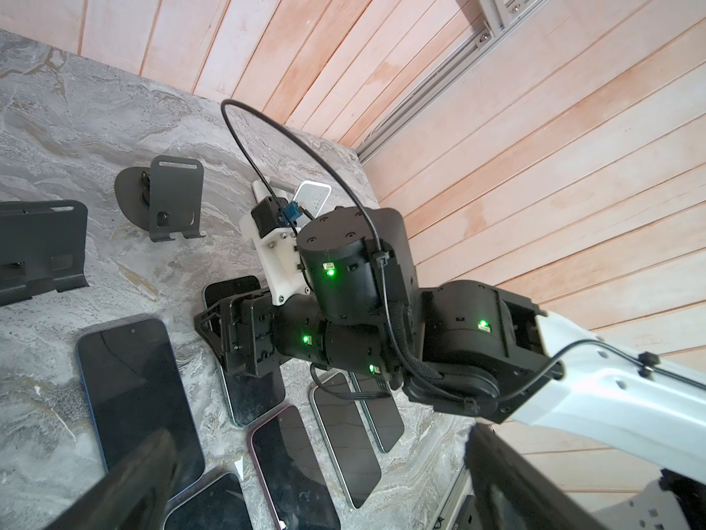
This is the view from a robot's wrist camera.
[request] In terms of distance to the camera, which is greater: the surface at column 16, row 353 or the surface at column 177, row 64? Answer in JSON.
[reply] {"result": "surface at column 177, row 64"}
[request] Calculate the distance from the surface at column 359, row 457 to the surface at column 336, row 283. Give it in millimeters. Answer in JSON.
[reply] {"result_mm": 315}
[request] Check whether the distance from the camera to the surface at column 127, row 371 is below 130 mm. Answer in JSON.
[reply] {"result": false}
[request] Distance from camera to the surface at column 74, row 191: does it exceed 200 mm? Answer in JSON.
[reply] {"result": true}
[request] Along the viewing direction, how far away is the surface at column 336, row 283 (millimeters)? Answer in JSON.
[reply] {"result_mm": 189}
